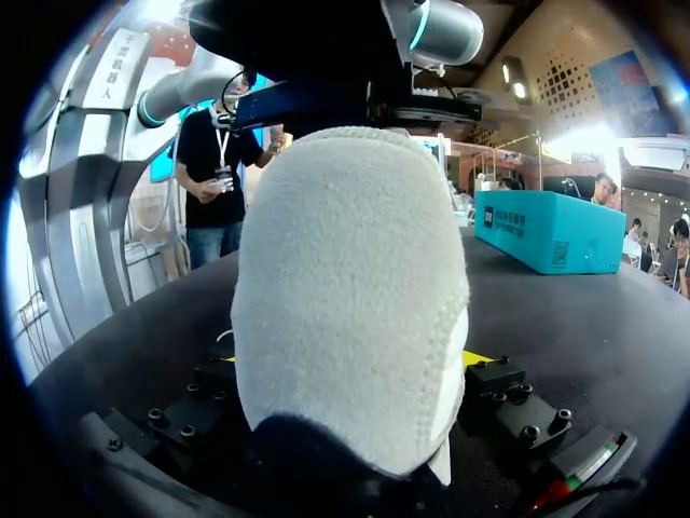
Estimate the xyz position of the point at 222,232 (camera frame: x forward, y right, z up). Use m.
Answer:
(0.973, -0.685, 0.164)

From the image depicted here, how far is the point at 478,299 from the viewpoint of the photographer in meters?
0.238

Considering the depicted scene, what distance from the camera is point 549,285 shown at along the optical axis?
0.837ft

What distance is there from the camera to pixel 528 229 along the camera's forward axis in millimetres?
334

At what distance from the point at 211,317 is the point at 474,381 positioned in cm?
24.3

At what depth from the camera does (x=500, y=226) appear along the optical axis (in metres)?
0.448

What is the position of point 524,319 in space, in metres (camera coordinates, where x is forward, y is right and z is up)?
(0.184, 0.169, -0.056)

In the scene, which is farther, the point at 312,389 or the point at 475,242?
the point at 475,242

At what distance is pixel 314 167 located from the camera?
4.8 centimetres

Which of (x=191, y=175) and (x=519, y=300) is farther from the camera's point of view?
(x=191, y=175)

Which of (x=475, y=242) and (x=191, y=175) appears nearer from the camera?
(x=475, y=242)

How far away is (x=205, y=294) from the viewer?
0.853 feet

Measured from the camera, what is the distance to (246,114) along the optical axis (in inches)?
3.48

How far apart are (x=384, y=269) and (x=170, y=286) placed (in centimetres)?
39.5

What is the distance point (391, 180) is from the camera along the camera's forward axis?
0.157 feet

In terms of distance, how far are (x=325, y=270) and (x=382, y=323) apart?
1.5 cm

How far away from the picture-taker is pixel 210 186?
77.0 centimetres

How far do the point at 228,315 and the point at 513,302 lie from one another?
0.323 metres

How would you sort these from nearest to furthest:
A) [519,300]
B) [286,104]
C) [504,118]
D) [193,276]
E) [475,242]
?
[286,104]
[519,300]
[193,276]
[475,242]
[504,118]

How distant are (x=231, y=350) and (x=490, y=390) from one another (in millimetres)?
182

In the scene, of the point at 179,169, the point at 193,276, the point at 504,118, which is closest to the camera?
the point at 193,276

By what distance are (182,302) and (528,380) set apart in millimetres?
373

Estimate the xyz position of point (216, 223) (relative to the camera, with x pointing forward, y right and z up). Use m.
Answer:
(0.930, -0.700, 0.202)
